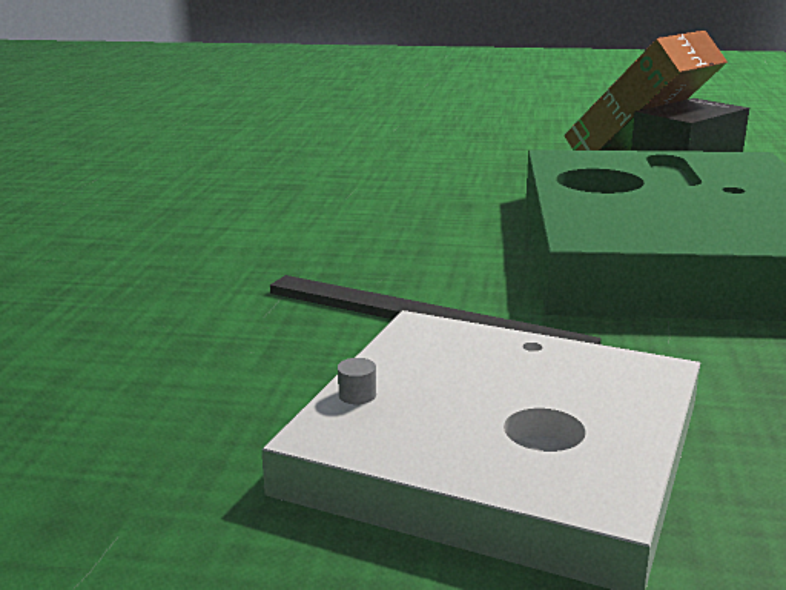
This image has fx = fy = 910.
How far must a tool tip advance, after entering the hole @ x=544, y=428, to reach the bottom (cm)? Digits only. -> 1.1
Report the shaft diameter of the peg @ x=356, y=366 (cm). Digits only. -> 1.3
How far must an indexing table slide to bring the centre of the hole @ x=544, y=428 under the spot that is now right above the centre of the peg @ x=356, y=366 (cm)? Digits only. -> 6.6
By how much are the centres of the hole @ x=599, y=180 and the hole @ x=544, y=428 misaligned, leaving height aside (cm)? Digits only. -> 24.2
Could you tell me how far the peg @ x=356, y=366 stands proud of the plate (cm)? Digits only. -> 1.1
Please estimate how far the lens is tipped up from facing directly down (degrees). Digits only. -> 66
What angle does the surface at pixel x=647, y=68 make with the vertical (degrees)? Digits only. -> 0
